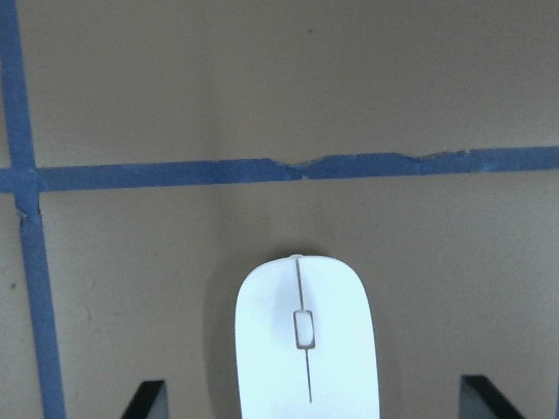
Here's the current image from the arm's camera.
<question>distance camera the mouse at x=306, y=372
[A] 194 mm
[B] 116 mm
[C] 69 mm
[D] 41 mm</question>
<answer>A</answer>
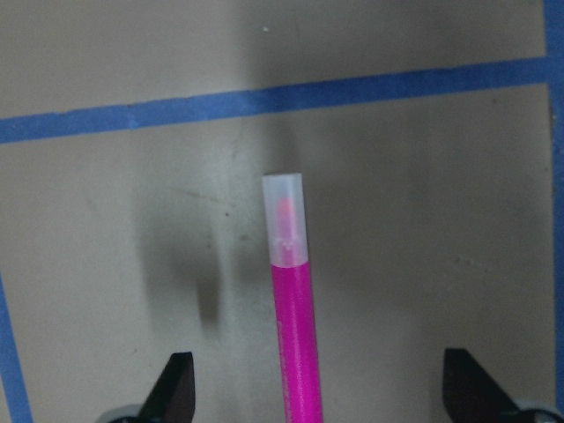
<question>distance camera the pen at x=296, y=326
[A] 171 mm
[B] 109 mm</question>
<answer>A</answer>
